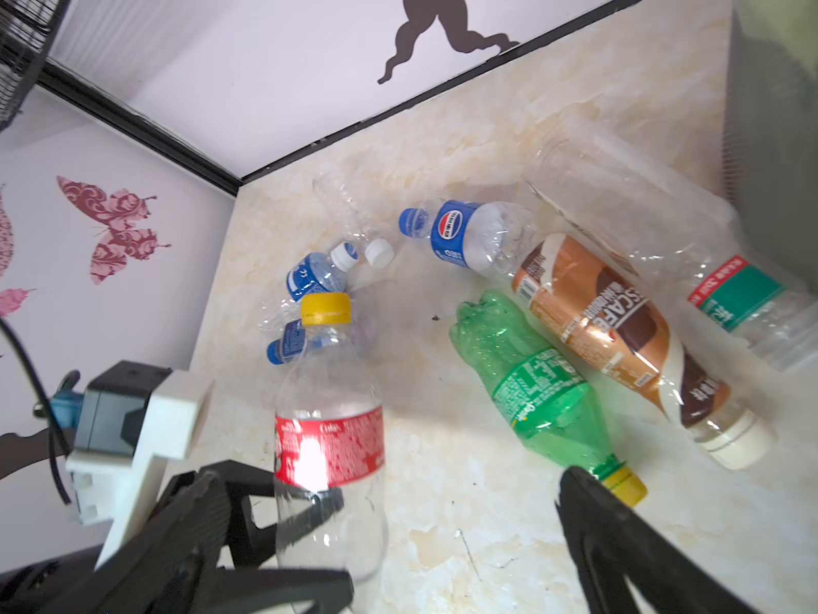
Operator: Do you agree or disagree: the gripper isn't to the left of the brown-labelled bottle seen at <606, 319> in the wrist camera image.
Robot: Disagree
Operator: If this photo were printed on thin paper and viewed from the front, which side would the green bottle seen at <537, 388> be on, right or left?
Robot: Right
